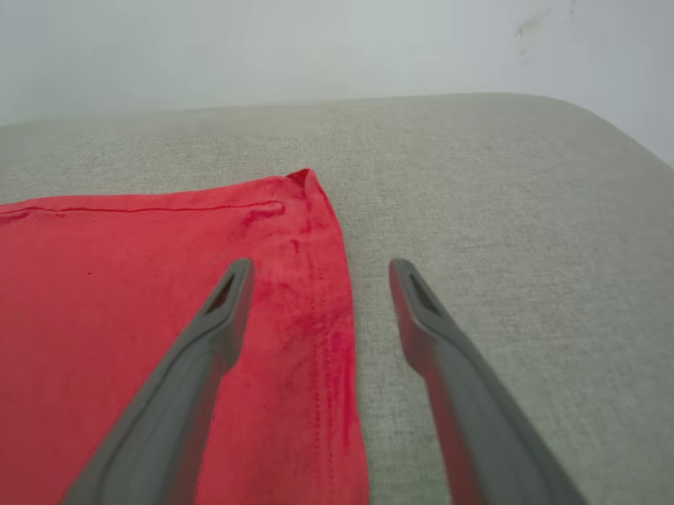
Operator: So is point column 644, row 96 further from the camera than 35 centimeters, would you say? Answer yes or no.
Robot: yes
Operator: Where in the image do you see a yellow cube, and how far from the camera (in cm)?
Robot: can't see any yellow cube
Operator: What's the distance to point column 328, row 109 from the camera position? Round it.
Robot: approx. 33 centimeters
